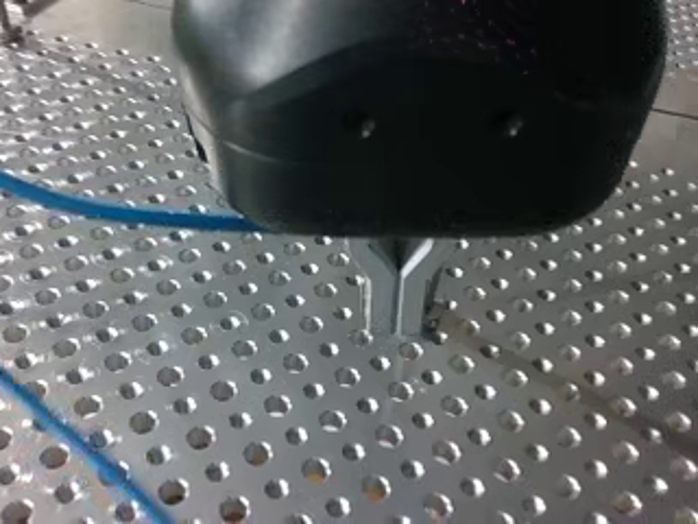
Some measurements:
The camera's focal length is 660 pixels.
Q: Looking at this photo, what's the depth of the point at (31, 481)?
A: approximately 0.201 m
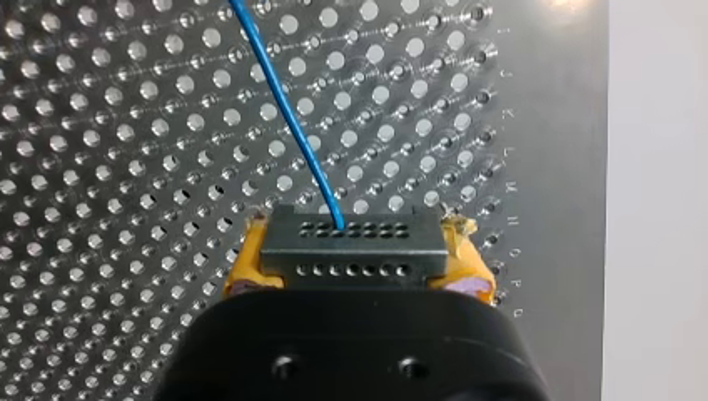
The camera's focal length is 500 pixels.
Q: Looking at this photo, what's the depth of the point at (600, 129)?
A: approximately 0.259 m
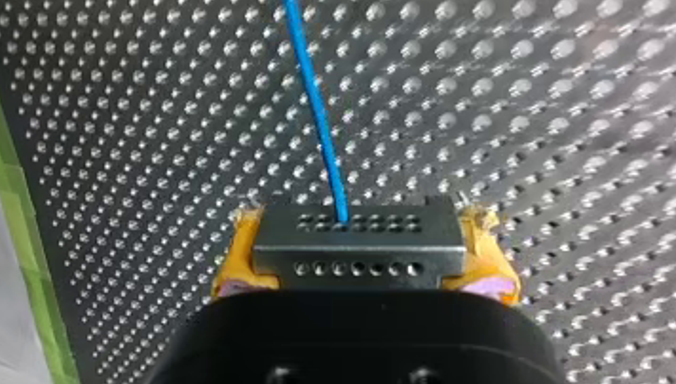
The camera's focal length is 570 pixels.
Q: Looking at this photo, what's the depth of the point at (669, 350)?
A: approximately 0.322 m
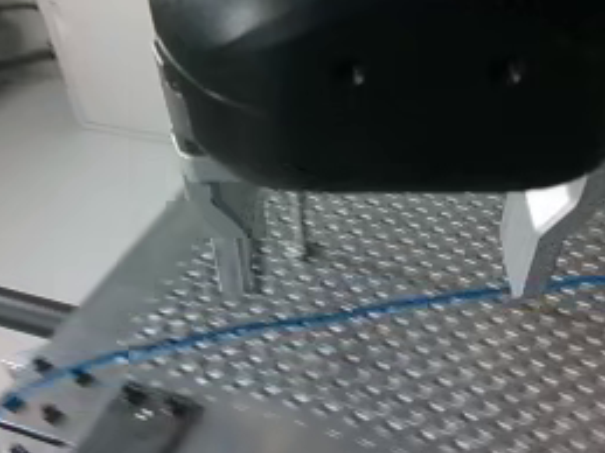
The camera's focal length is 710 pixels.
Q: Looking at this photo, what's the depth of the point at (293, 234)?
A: approximately 0.556 m
